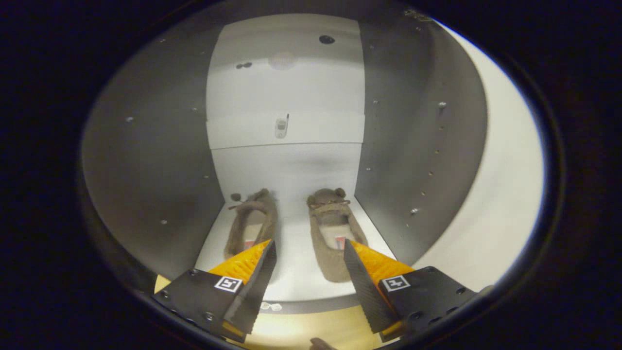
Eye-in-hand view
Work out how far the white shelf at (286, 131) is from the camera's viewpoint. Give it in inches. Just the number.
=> 12.3
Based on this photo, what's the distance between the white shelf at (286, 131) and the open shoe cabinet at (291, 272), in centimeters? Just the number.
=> 29.9
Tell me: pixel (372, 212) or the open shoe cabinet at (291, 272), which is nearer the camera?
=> open shoe cabinet at (291, 272)
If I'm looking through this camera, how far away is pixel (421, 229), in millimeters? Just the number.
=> 164
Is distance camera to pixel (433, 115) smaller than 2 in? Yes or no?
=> No
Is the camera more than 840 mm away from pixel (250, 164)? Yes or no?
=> No
